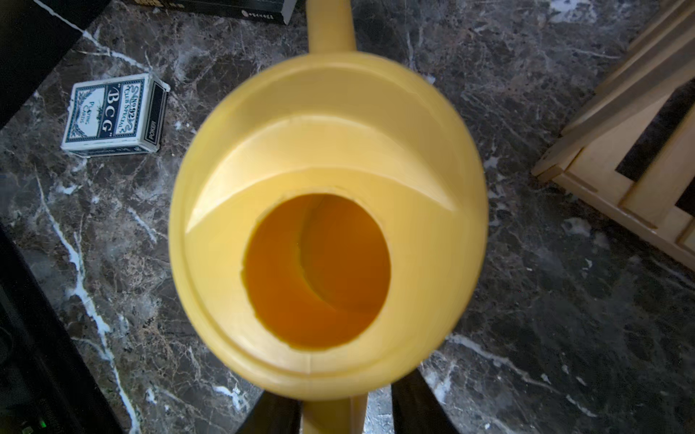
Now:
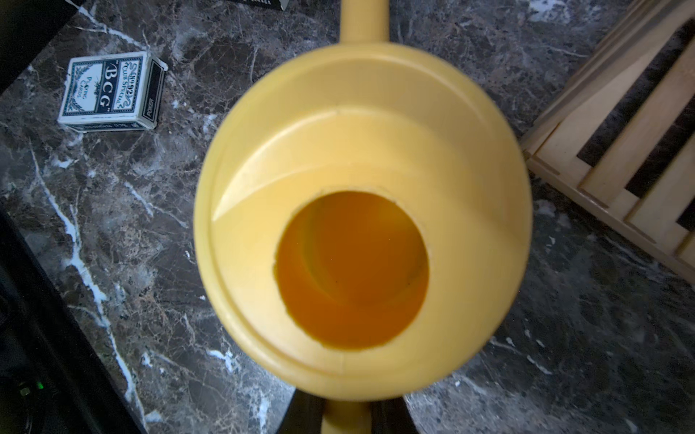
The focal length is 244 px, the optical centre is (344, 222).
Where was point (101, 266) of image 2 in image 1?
[105, 296]
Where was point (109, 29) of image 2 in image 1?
[112, 52]
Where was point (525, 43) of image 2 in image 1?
[547, 46]
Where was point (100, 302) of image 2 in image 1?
[103, 333]
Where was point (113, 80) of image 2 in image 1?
[115, 104]
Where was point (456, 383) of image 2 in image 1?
[486, 426]
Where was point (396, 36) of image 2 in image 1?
[406, 45]
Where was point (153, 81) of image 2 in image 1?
[155, 103]
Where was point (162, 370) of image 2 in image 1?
[167, 407]
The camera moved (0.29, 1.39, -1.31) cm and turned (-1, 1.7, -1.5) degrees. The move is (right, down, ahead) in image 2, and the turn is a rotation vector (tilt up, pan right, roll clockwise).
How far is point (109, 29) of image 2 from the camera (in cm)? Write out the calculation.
In image 1: (112, 52)
Lens distortion: small, but non-square pixels can throw off triangulation
Depth by eye ~ 26.6 cm
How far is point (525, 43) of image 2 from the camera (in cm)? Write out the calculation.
In image 1: (547, 46)
Lens distortion: small, but non-square pixels can throw off triangulation
Depth by eye ~ 19.8 cm
